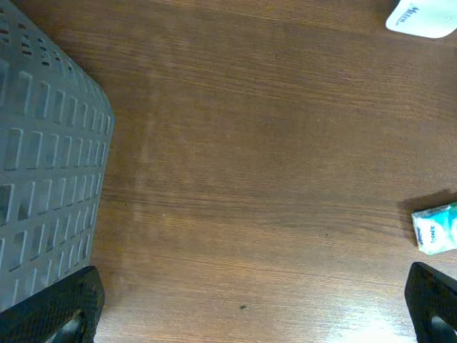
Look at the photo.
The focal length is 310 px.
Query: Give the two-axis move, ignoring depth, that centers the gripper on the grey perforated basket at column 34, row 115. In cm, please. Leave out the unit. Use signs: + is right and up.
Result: (-15.7, 1.3)
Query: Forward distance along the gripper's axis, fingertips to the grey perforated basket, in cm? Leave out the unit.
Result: 14.0
